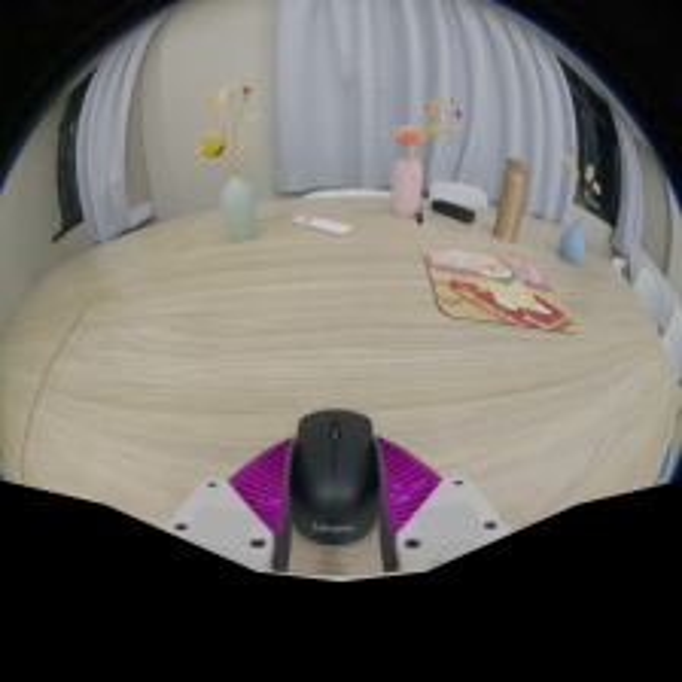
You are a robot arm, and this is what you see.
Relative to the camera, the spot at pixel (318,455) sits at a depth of 127 millimeters.
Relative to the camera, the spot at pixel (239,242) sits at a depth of 488 millimeters.
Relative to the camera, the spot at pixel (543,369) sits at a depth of 247 millimeters.
